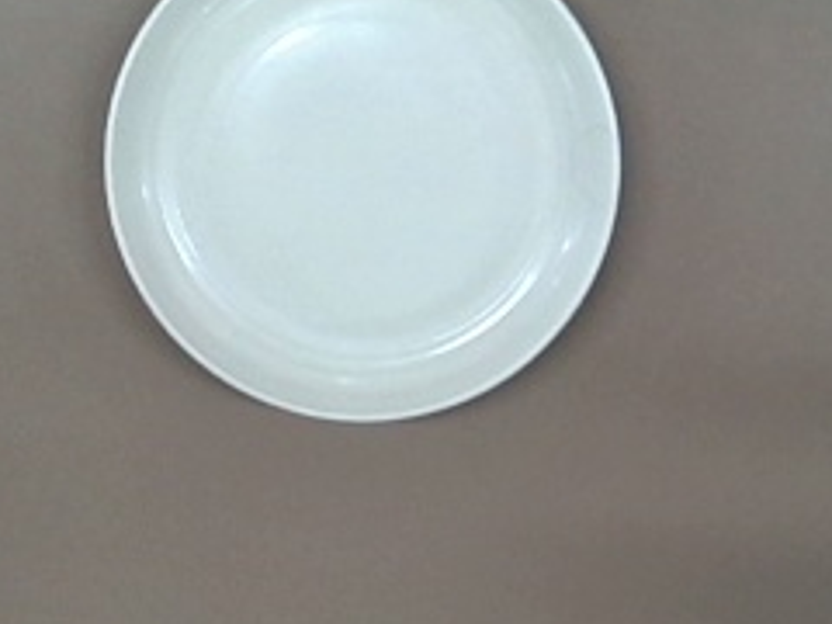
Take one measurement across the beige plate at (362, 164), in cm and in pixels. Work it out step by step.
Physical span ~ 19.9 cm
Edges: (105, 164), (622, 164)
Apparent span = 622 - 105 = 517 px
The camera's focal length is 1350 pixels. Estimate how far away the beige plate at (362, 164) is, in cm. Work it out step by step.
Distance from the camera = focal length * physical span / apparent span = 1350 * 19.9 / 517 = 52.0 cm
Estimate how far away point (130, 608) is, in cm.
58.5
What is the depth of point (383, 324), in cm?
55.0
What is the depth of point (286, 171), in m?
0.537
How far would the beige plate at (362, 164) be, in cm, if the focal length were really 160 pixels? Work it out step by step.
Distance from the camera = focal length * physical span / apparent span = 160 * 19.9 / 517 = 6.2 cm
